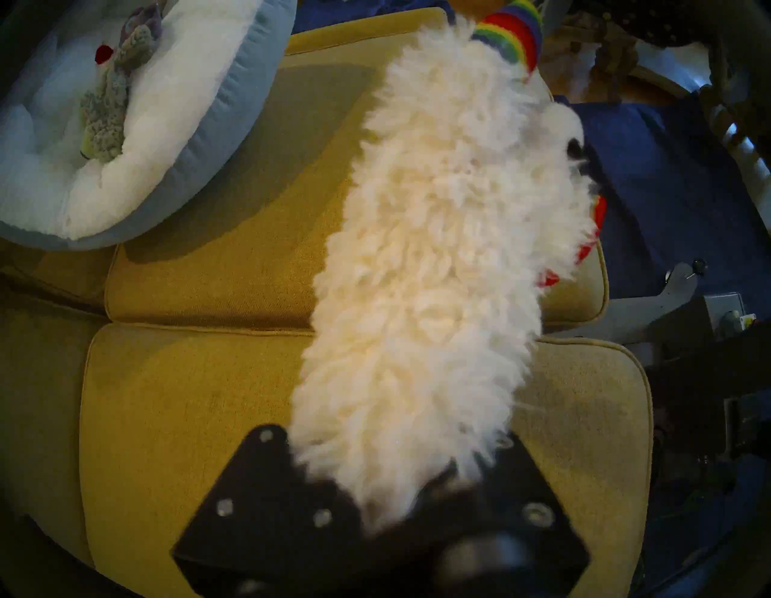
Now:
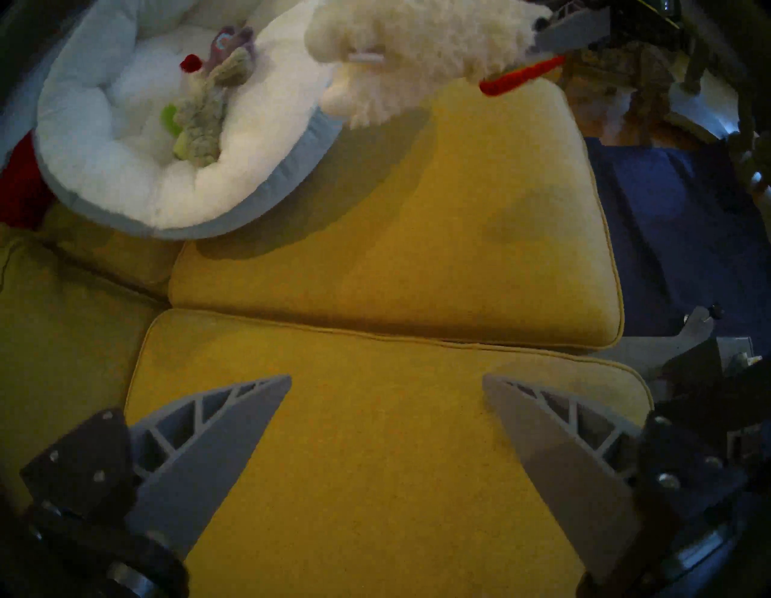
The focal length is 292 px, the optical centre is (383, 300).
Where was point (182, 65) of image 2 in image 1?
[96, 58]
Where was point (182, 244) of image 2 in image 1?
[112, 251]
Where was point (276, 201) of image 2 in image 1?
[193, 188]
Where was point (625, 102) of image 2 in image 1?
[590, 57]
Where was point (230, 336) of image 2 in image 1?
[165, 350]
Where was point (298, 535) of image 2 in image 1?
hidden
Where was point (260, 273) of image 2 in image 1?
[192, 274]
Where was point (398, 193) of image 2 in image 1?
[340, 164]
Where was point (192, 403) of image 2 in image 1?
on the gripper
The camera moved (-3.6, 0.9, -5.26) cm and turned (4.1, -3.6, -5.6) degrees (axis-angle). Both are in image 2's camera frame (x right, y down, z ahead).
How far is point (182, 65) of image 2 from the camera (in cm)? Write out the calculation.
In image 1: (96, 58)
Lens distortion: too large to triangulate
Depth ≈ 32.9 cm
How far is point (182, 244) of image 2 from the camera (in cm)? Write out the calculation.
In image 1: (112, 251)
Lens distortion: too large to triangulate
Depth ≈ 48.3 cm
